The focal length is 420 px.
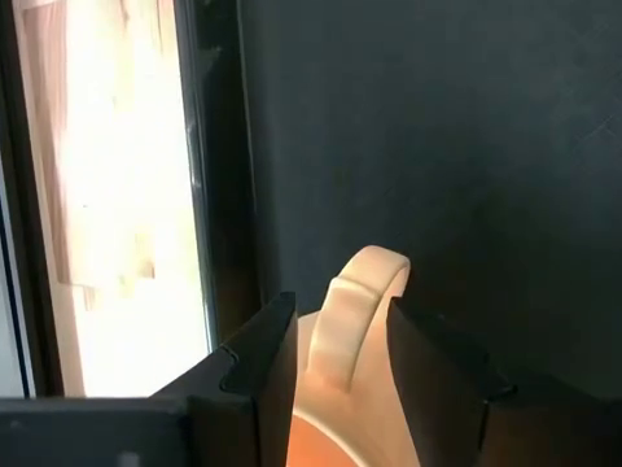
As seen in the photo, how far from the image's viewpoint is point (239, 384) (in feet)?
0.200

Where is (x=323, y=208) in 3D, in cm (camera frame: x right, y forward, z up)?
(0.6, 20.8, 1.2)

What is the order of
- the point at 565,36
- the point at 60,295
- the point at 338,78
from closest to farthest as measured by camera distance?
the point at 565,36 → the point at 338,78 → the point at 60,295

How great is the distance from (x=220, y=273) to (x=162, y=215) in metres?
0.076

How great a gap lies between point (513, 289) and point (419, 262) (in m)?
0.041

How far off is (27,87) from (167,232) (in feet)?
0.515

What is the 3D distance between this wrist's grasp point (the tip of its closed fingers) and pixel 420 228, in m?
0.093

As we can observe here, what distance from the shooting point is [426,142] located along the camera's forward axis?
18.5 cm

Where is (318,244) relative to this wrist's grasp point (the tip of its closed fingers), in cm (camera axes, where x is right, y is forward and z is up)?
(-0.5, 10.1, 1.5)

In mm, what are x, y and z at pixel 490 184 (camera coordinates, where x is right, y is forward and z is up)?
(75, 177, 20)

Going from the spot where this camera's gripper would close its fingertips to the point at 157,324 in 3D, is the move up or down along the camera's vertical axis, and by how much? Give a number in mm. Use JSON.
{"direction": "down", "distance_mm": 42}

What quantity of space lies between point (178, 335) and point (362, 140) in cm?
17.6

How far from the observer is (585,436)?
0.135 feet

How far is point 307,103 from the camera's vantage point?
0.205 metres

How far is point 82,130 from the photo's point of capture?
0.925ft

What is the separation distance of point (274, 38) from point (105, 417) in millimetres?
206

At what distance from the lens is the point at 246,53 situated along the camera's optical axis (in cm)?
21.1

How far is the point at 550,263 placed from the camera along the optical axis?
0.565 ft

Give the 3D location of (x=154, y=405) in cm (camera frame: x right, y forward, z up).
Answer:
(-1.3, 3.4, -1.4)

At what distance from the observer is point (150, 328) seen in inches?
11.20

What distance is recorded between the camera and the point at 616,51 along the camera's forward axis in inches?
6.01

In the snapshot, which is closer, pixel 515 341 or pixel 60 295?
pixel 515 341

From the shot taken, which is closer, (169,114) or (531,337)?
(531,337)

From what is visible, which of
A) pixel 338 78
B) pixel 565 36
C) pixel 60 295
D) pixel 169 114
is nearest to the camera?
pixel 565 36

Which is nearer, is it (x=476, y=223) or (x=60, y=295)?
(x=476, y=223)

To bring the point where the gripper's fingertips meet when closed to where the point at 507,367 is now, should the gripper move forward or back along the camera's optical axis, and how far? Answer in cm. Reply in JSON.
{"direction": "back", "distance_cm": 4.3}

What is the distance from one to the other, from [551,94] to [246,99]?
137mm
